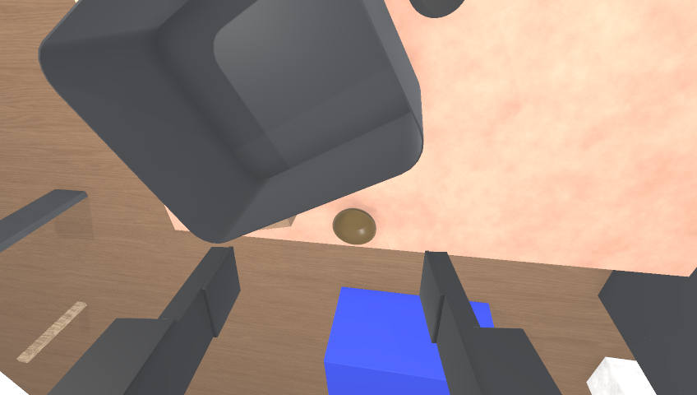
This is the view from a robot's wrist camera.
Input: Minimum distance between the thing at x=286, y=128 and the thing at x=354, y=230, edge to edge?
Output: 11.6 centimetres
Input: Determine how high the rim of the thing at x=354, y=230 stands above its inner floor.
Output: 2.4 centimetres
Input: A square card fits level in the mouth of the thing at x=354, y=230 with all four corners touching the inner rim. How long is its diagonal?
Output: 8.7 centimetres
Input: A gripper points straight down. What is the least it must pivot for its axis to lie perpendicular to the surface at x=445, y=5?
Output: 58°
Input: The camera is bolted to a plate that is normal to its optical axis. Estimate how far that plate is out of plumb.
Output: 55°
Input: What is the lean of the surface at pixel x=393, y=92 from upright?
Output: 90°
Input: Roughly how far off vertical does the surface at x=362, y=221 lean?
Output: 87°
